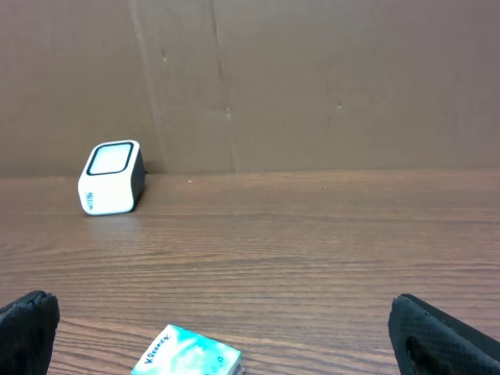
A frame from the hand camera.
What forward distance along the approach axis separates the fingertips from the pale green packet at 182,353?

About 4.5 inches along the axis.

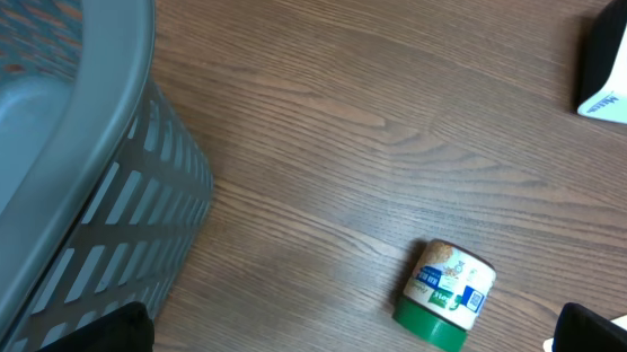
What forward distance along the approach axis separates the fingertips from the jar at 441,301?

About 6.5 inches along the axis.

